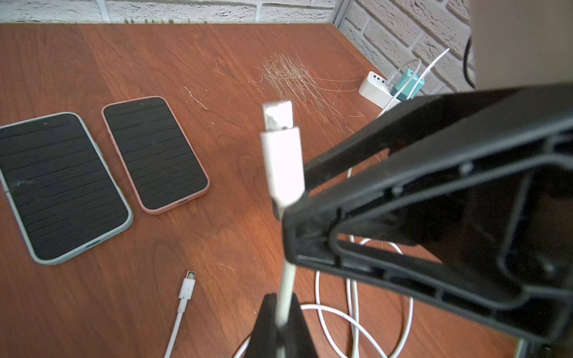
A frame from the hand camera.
Roughly how far is the surface at [350, 11] from the surface at [428, 80] in the actual scene?
1) 0.47 m
2) 0.30 m
3) 0.72 m
4) 1.11 m
Answer:
2
Is the surface at [208, 240] nearer the camera than the surface at [429, 24], or is it the reverse?
1) the surface at [429, 24]
2) the surface at [208, 240]
Answer:
2
How far back from the lens is the surface at [428, 80]?
1) 2.08 m
2) 0.85 m
3) 0.54 m
4) 1.33 m
Answer:
3
how far apart the surface at [288, 65] and the surface at [208, 240]
1) 0.37 m
2) 0.18 m
Answer:
1
